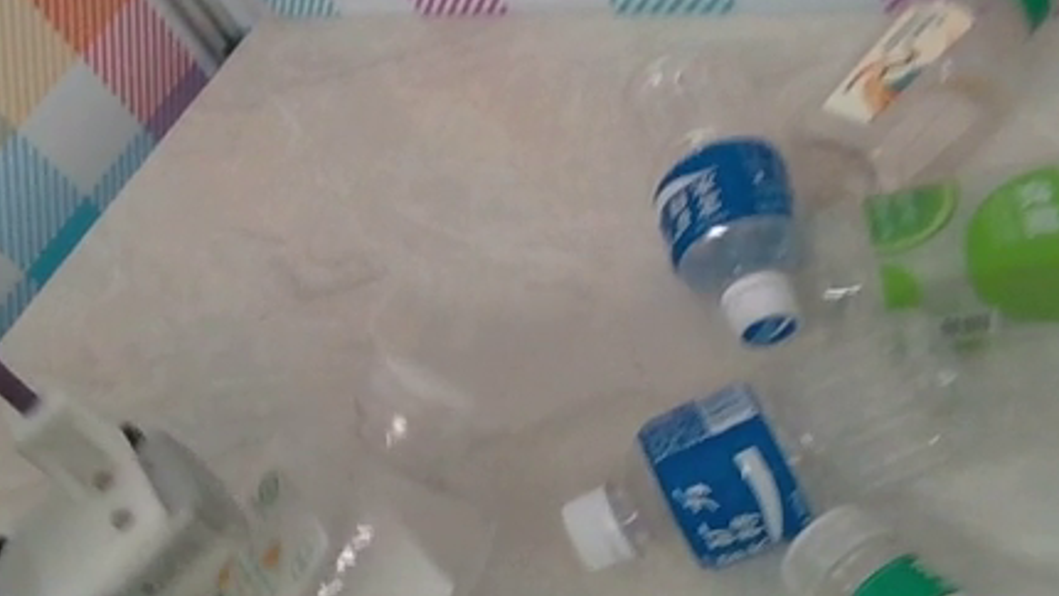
From the viewpoint of someone looking out from the camera, is the white lid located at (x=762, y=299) on their right or left? Answer in JSON. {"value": "right"}
If a lidar swept both from the same distance, which of the white lid or the blue-labelled bottle located at (x=722, y=183) would it hit with more beams? Answer in JSON. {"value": "the blue-labelled bottle"}
For a product photo, which of the blue-labelled bottle located at (x=722, y=183) or the white lid would fit in the smaller light tent? Answer in JSON. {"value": "the white lid"}
In pixel coordinates with the origin at the top-left and y increasing downward, which has the smaller y value: the white lid or the blue-labelled bottle located at (x=722, y=183)? Answer in JSON. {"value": "the blue-labelled bottle"}
Suppose the planner mirrors the frame horizontally. Which side, right or left, holds the white lid? Answer in JSON. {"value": "left"}
